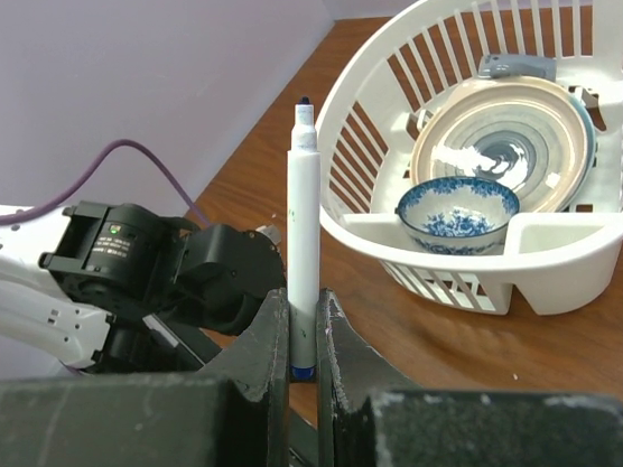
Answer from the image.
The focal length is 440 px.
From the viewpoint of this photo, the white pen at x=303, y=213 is 12.2 cm away.
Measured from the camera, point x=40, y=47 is 66.6 cm away.
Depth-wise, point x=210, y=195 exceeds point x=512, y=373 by 43.8 cm.
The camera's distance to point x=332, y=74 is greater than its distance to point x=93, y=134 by 13.4 cm.
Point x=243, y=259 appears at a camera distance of 33.1 cm.
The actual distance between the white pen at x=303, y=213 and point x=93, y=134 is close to 74.7 cm.
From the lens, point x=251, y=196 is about 79.5 cm away.
